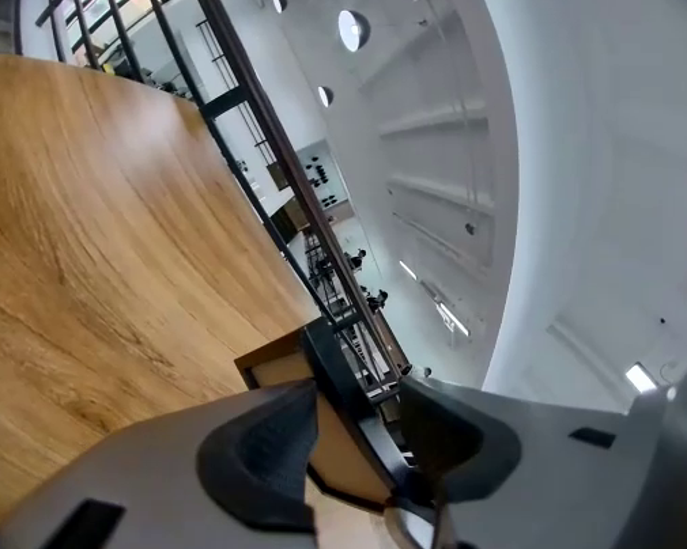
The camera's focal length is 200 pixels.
Query: Distance of the spot at (418, 109) from the lens?
1. 451 cm
2. 651 cm
3. 313 cm
Result: 3
Query: how far apart the spot at (320, 109) and the spot at (448, 159)
1. 1676 cm
2. 793 cm
3. 178 cm
4. 376 cm
Result: 4
Query: How much distance separates the camera from the spot at (542, 353)?
1. 970 cm
2. 498 cm
3. 131 cm
4. 255 cm
Result: 4
Query: depth of the spot at (448, 159)
1. 320 cm
2. 209 cm
Result: 1
